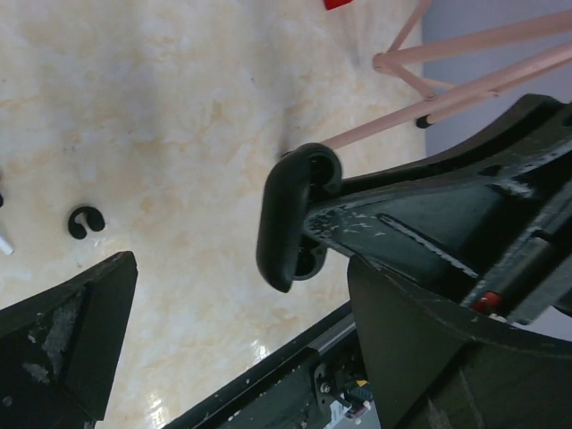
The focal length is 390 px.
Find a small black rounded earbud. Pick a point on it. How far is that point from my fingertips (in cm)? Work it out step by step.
Where the fingertips would meet: pixel (238, 264), depth ≈ 14.9 cm
Small black rounded earbud: pixel (94, 218), depth ≈ 29.5 cm
Ahead = object depth − fingertip depth = 29.5 − 14.9 = 14.6 cm
Right of the fingertips ≈ -11.0 cm
Down from the fingertips ≈ -1.6 cm
Total distance = √(ahead² + right² + down²) = √(14.6² + (-11.0)² + (-1.6)²) = 18.3 cm
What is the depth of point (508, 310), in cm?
16.0
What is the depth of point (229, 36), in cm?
37.0
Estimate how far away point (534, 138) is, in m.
0.15
